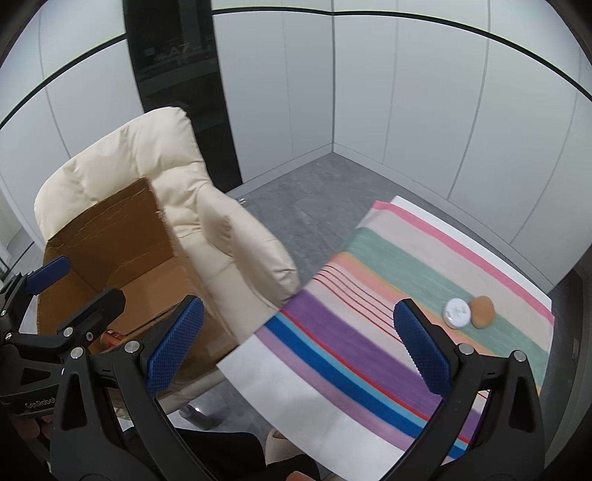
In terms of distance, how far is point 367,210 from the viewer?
1180mm

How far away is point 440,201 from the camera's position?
1.126 meters

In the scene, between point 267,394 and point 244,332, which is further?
point 244,332

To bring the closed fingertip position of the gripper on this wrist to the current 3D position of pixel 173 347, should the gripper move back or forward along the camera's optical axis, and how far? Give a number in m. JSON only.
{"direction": "back", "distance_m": 0.056}

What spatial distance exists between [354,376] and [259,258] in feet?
0.784

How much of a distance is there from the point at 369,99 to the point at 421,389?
137.9 cm

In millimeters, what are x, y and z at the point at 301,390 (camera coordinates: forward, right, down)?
(269, 6, 223)

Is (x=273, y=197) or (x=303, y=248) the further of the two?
(x=273, y=197)

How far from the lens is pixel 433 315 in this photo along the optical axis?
325 mm

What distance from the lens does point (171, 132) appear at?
45.8 cm

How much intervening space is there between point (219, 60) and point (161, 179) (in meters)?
0.675

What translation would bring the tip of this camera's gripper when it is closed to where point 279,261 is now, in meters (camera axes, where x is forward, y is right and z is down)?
(0.228, -0.029, 0.008)

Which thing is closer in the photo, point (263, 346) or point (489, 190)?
point (263, 346)

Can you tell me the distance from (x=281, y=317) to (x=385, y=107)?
1.248m

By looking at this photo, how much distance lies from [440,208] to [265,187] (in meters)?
1.072

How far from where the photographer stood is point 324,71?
1140 millimetres

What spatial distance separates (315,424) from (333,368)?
0.301 ft

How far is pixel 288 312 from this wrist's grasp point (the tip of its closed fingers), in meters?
0.240

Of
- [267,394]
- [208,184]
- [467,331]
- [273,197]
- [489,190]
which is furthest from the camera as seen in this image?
[273,197]

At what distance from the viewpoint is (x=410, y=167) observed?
1188 millimetres

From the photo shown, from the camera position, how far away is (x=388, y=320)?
33.1 centimetres

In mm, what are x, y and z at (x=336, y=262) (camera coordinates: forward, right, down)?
(411, 73, 54)

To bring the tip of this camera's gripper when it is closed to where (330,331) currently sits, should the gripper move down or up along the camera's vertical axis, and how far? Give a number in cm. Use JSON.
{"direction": "down", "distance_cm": 11.5}

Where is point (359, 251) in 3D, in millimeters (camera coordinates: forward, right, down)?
(427, 120, 35)

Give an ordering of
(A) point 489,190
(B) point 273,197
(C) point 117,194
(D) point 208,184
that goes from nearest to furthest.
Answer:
(C) point 117,194
(D) point 208,184
(A) point 489,190
(B) point 273,197

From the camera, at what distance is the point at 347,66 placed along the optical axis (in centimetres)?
108.8

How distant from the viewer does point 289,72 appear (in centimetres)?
100.9
